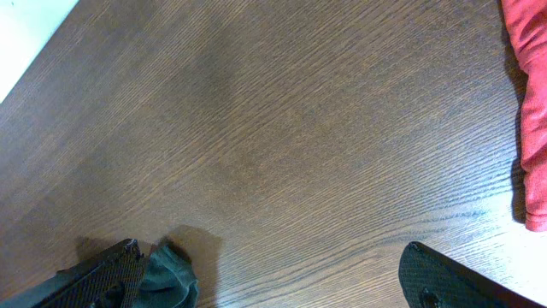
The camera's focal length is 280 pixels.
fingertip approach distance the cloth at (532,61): 138 mm
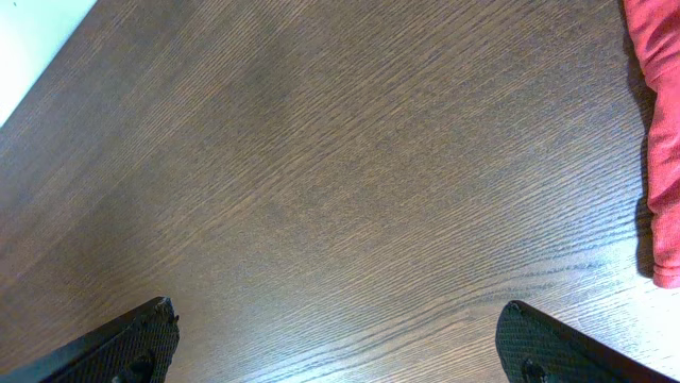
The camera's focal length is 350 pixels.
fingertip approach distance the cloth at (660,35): 147 mm
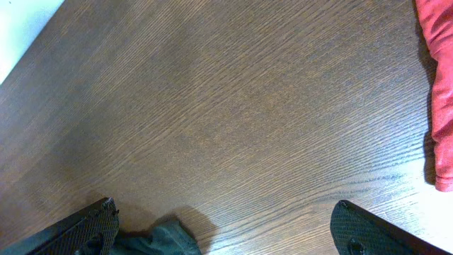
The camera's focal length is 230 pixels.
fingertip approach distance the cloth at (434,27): 147 mm
